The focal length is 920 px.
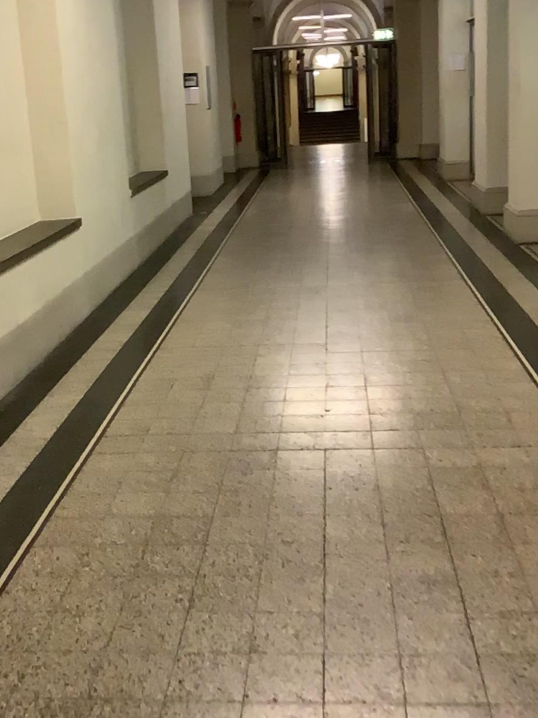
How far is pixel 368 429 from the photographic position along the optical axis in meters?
4.10

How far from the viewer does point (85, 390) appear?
4.79 metres

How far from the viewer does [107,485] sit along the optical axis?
12.0 feet

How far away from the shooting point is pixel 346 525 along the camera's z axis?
327 centimetres

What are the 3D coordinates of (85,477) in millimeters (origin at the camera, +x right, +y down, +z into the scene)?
(-739, 473, 3752)

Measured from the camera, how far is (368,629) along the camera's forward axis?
105 inches

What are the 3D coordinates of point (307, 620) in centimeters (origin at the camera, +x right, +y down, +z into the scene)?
(11, 74, 273)

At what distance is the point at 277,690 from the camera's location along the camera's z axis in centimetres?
244

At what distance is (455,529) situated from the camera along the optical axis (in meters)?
3.20

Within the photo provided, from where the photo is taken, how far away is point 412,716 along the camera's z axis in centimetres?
233

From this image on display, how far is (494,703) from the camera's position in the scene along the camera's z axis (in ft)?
7.74

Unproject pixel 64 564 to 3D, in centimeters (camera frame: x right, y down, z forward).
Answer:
(-67, 67, 308)
